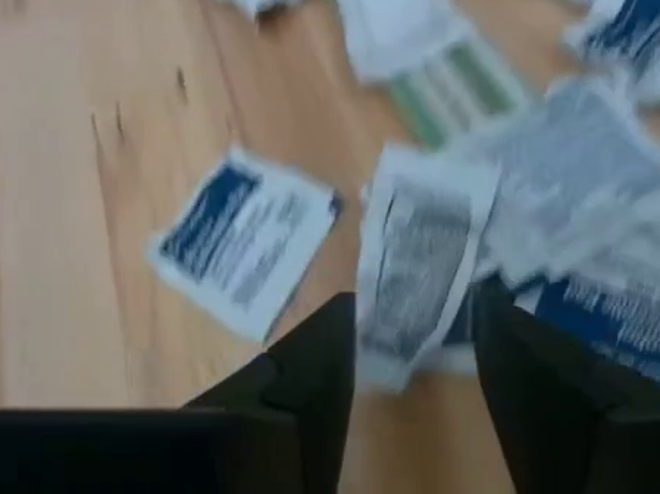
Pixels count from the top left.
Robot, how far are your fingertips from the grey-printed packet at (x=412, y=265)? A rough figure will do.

I'd put it at 2cm.

